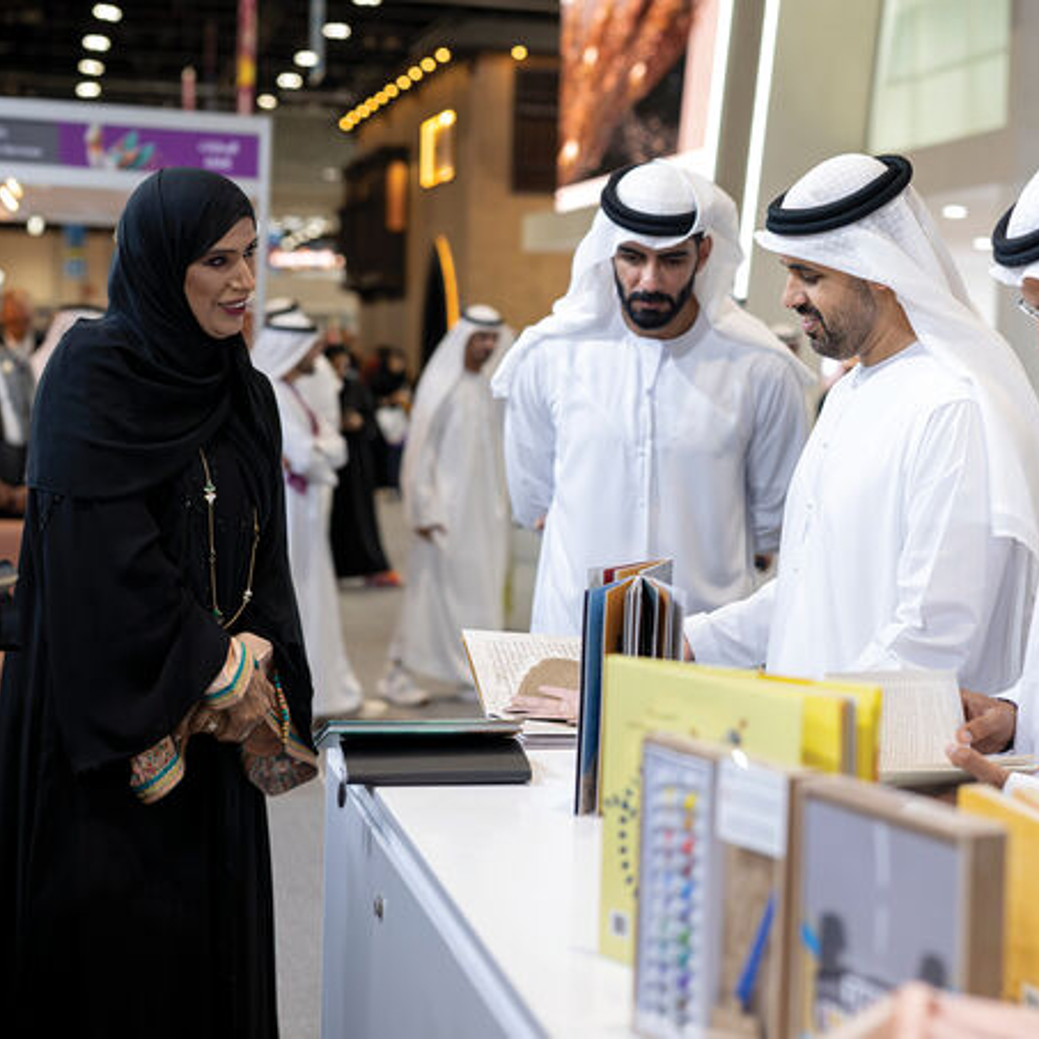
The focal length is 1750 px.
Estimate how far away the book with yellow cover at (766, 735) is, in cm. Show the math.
Edges: (630, 657), (630, 964)
Actual size: about 29.1 cm
Size in the image = 964 - 657 = 307 px
Depth = focal length * actual size / size in the image = 1750 * 29.1 / 307 = 165.9 cm
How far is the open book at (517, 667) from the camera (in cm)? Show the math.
Edges: (469, 667), (578, 667)
Actual size: about 18.2 cm
Size in the image = 578 - 469 = 109 px
Depth = focal length * actual size / size in the image = 1750 * 18.2 / 109 = 292.2 cm
